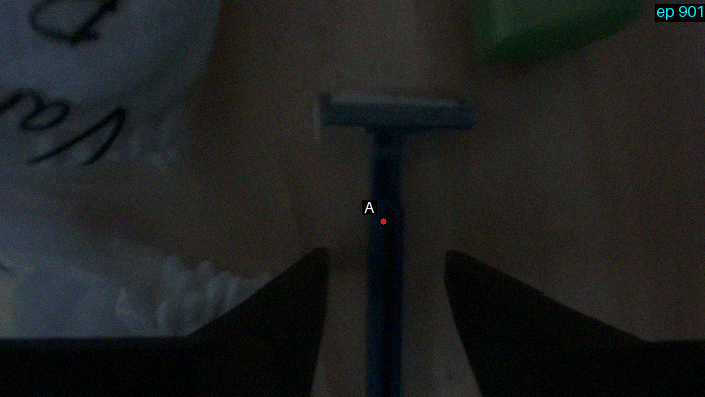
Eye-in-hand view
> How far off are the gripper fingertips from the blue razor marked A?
0.014 meters
